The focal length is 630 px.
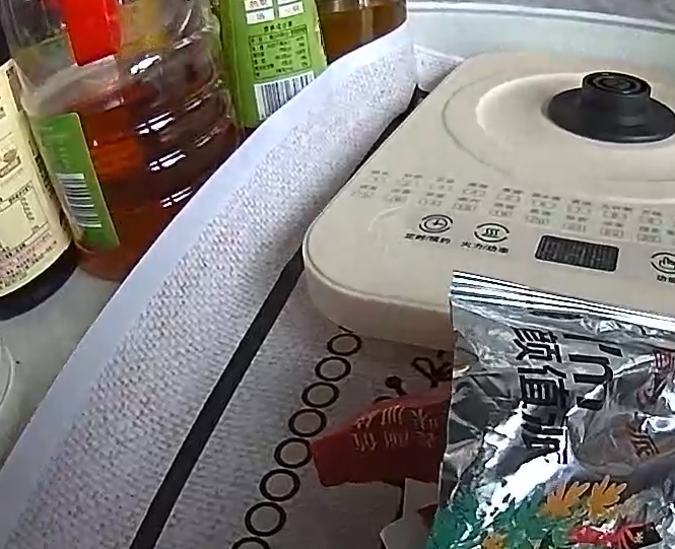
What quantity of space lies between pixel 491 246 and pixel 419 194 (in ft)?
0.126

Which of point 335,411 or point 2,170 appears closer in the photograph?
point 335,411

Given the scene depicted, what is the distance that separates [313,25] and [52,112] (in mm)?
120

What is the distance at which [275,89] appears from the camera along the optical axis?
273 millimetres

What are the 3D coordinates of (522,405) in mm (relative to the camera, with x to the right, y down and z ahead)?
(31, 22, 100)

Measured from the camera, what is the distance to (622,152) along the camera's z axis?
222 millimetres

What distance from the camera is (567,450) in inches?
3.84

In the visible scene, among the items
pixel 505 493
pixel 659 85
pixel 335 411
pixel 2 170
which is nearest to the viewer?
pixel 505 493

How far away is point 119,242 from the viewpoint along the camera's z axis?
239mm

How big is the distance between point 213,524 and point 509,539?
8.9 centimetres

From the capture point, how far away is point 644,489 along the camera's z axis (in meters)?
0.103

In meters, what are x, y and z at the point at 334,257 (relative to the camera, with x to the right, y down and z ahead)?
(-0.001, -0.005, 0.188)

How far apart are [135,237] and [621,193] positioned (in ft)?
0.591

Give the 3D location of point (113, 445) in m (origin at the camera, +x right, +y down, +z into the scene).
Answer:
(-0.066, 0.045, 0.166)

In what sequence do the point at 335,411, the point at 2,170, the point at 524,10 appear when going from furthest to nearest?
the point at 524,10, the point at 2,170, the point at 335,411

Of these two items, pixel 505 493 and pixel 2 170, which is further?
pixel 2 170

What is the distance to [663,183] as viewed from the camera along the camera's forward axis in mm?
201

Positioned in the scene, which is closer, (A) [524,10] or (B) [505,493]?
(B) [505,493]

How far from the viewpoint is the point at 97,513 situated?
15.5cm

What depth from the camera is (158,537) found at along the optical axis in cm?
15.3

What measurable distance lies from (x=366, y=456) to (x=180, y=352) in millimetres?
78

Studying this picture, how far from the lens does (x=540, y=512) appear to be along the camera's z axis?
0.312 ft

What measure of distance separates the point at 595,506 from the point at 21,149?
0.240 metres
